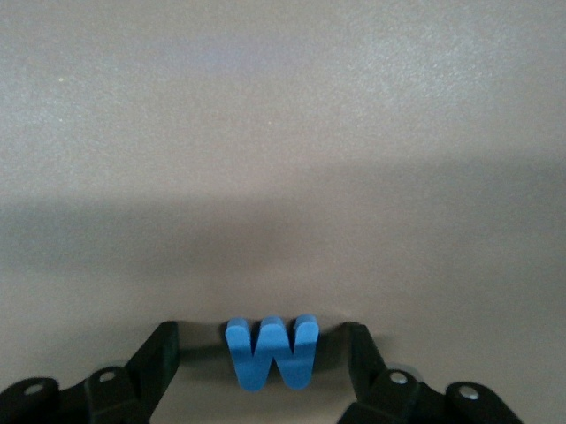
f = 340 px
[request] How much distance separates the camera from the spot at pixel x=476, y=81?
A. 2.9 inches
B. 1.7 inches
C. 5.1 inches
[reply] C
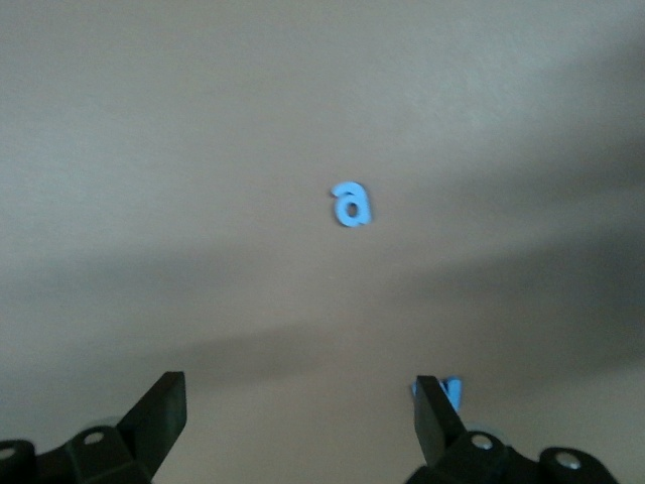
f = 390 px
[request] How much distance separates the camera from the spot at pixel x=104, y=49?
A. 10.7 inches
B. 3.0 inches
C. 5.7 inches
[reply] A
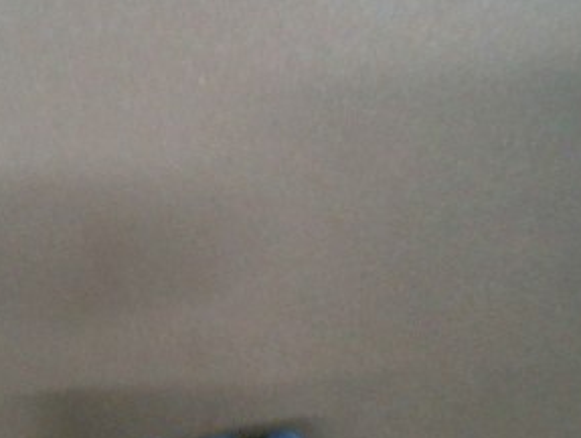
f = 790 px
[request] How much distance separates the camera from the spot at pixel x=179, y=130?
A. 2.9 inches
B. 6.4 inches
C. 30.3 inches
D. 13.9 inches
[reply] B
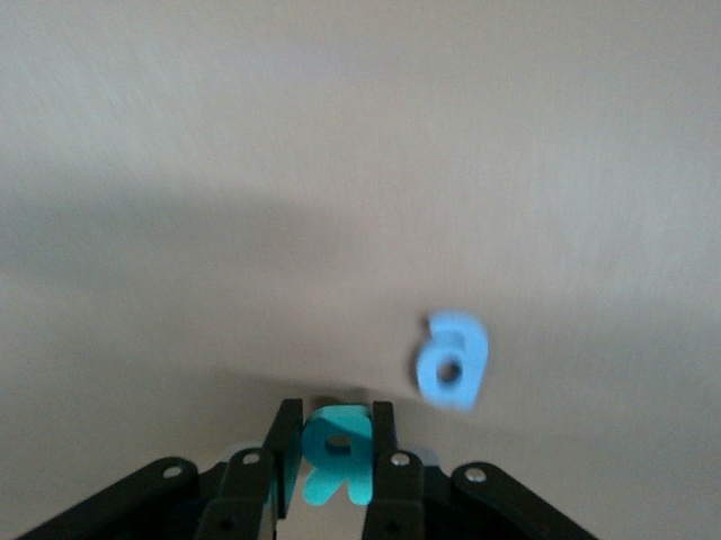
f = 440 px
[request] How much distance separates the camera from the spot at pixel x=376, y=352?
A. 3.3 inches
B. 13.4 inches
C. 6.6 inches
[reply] C
